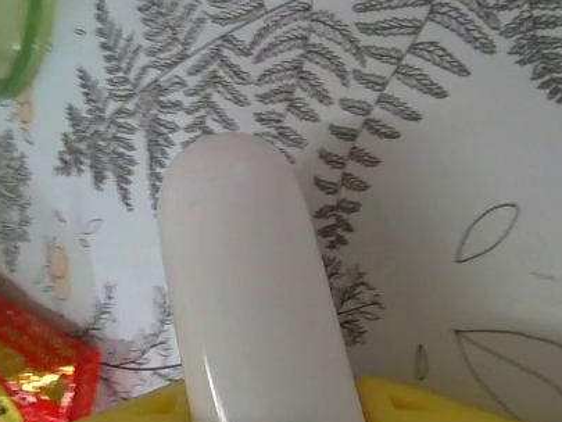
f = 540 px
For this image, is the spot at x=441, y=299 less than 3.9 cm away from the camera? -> No
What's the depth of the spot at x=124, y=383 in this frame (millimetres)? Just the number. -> 146
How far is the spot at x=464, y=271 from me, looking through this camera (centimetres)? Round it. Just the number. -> 9
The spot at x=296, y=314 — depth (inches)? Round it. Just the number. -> 3
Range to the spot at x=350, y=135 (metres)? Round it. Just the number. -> 0.10
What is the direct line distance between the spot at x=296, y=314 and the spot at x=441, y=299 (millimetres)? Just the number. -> 29
